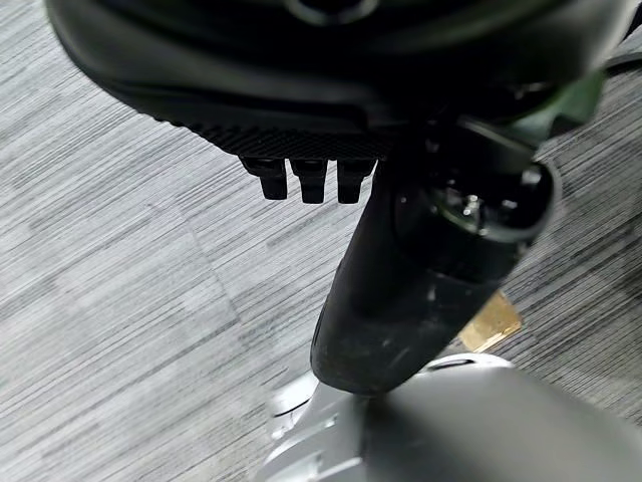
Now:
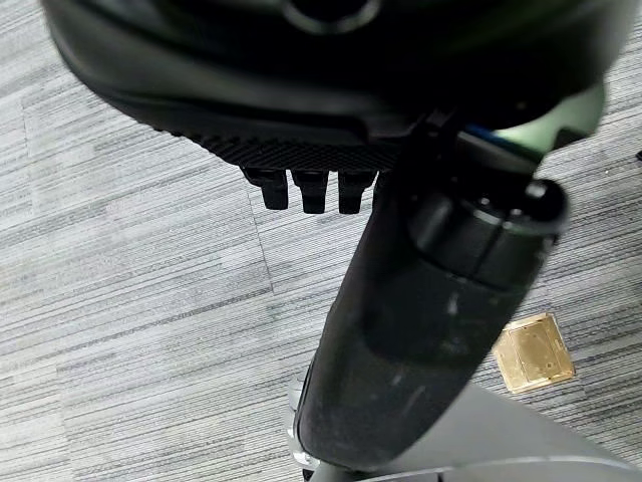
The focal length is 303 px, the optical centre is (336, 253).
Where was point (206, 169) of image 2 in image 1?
[148, 220]
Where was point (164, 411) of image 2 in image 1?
[161, 466]
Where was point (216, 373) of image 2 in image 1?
[203, 415]
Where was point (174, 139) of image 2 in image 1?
[109, 199]
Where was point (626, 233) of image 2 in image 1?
hidden
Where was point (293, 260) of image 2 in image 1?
[253, 287]
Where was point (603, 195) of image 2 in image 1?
hidden
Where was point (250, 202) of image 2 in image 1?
[198, 242]
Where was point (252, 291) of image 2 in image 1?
[220, 326]
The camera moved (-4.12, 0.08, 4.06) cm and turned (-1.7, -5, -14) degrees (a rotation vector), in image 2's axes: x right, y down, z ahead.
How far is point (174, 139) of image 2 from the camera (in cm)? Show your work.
In image 1: (109, 199)
Lens distortion: small
Without the rotation = (109, 199) rotated by (1.7, 5, 14) degrees = (165, 145)
Shift in x = 165 - 174 = -9 px, too small to triangulate
Depth: about 67.5 cm
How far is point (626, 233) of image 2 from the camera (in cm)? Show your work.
In image 1: hidden, so can't triangulate
Depth: about 55.3 cm
